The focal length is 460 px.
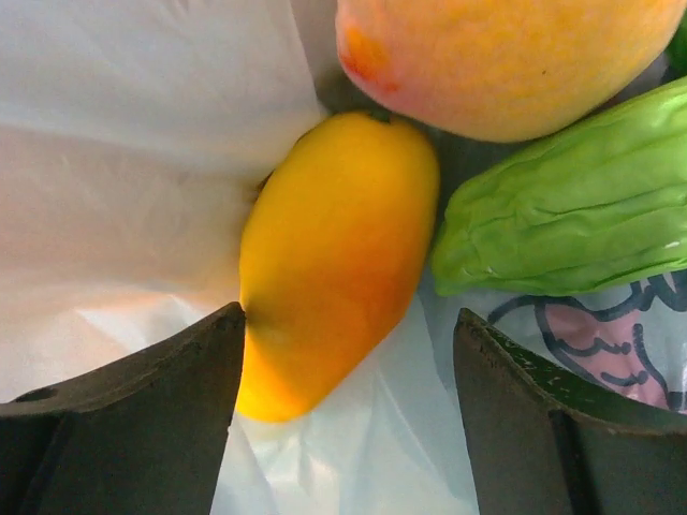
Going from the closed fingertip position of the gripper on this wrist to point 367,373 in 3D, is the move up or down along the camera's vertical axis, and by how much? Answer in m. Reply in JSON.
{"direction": "down", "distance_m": 0.034}

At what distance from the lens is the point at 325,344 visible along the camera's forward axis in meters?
0.149

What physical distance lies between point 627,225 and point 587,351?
0.048 meters

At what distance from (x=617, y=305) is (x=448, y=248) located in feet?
0.175

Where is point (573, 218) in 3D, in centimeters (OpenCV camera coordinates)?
(6.1, -1.0, 11.9)

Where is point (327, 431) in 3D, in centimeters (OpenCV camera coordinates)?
(-0.7, 8.8, 23.2)

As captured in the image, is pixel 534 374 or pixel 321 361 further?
pixel 321 361

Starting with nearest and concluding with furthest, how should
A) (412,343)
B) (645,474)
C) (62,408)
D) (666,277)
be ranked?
(645,474)
(62,408)
(666,277)
(412,343)

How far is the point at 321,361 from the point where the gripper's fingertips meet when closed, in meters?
0.018

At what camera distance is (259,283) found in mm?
148

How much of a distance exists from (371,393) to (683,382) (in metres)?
0.121

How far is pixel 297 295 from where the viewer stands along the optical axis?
14.5 cm

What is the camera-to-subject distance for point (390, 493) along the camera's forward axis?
0.209 meters

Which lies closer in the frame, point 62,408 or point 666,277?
point 62,408

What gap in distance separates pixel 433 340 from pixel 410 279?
0.137 ft

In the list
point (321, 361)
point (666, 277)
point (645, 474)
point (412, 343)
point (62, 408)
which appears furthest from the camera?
point (412, 343)

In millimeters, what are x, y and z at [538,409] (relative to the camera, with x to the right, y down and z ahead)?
(31, 24, 73)

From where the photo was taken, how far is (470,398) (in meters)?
0.120

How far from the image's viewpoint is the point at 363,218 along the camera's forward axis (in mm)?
139

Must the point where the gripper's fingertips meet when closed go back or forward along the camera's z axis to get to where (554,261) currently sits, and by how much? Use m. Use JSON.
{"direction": "back", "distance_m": 0.025}

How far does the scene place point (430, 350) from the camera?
0.183 m

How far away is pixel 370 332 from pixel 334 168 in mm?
53

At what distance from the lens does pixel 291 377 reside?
0.151 m

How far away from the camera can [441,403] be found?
0.183 meters

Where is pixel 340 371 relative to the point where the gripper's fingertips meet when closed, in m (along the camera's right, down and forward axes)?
(-0.003, 0.019, 0.004)

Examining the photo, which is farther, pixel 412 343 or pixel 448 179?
pixel 412 343

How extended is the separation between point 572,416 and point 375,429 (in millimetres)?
158
